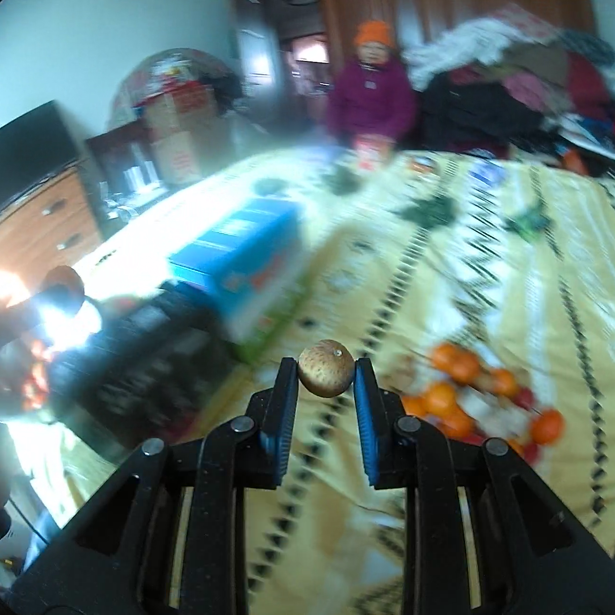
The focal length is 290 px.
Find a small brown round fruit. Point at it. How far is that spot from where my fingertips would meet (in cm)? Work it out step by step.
Where the fingertips would meet: pixel (323, 380), depth: about 12.9 cm
Small brown round fruit: pixel (325, 375), depth: about 11.3 cm
Ahead = object depth - fingertip depth = 11.3 - 12.9 = -1.6 cm
Right of the fingertips: about 0.0 cm
Down from the fingertips: about -0.7 cm
Total distance = sqrt(ahead^2 + right^2 + down^2) = sqrt((-1.6)^2 + 0.0^2 + (-0.7)^2) = 1.7 cm
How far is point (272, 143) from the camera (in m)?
2.00
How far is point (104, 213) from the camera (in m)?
1.14
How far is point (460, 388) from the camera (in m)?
0.27
